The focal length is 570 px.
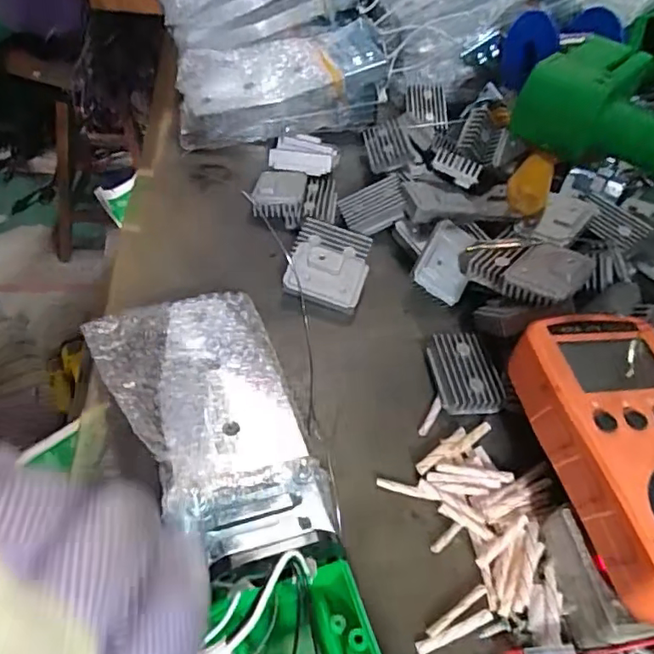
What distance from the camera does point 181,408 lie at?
0.26 m

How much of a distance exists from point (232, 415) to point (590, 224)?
238 millimetres

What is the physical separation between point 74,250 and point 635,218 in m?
1.29

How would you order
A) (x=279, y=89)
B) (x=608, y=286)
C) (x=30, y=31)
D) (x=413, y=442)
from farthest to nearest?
(x=30, y=31) > (x=279, y=89) > (x=608, y=286) > (x=413, y=442)

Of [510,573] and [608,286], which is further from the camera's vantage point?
[608,286]

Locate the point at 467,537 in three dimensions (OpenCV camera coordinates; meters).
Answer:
(0.064, 0.096, 0.263)

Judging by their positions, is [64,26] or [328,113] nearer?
[328,113]

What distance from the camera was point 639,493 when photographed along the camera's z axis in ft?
0.70

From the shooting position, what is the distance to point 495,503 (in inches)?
10.52

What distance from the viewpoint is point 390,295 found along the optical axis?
1.170 ft

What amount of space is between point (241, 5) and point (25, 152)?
1.40 metres

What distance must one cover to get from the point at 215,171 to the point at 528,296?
0.24 m

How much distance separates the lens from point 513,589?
0.24 meters

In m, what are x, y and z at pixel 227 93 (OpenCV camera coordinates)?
(-0.074, -0.171, 0.411)

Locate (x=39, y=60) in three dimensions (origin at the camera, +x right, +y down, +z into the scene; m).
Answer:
(-0.457, -0.422, 0.883)

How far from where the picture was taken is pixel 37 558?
0.404 feet

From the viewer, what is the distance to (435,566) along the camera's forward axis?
0.832ft

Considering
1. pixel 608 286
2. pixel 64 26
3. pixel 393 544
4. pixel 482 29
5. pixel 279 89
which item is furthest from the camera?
pixel 64 26

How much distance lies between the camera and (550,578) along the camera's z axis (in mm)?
246

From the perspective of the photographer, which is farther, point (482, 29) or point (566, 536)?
point (482, 29)

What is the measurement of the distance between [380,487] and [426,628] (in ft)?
0.20

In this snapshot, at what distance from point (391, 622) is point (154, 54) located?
0.73m

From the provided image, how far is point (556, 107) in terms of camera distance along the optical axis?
371 millimetres
